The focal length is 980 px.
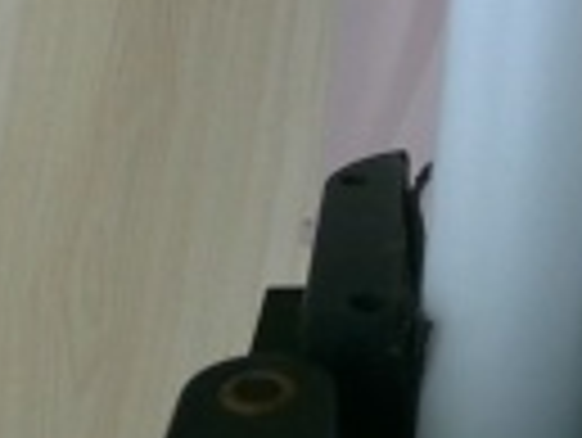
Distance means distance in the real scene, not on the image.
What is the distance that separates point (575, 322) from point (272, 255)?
0.266 metres

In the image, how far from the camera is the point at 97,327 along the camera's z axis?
380mm

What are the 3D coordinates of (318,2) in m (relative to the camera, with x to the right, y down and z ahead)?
(0.010, -0.075, 0.335)

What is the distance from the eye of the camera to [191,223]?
0.361 m

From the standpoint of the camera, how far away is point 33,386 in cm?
39.3

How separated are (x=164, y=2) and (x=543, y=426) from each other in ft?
0.965

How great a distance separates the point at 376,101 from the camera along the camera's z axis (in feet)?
1.072

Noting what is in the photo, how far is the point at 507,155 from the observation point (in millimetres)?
86

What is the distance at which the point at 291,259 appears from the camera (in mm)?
348

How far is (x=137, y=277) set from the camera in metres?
0.371

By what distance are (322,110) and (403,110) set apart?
0.031m

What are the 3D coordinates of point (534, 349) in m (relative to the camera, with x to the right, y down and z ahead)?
(0.022, 0.012, 0.086)

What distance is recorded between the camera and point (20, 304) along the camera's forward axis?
0.391 m

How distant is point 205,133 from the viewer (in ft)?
1.166

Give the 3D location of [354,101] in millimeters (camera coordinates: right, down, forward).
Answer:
(22, -40, 331)

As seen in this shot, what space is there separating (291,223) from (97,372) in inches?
3.83

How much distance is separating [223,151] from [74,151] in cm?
6.0
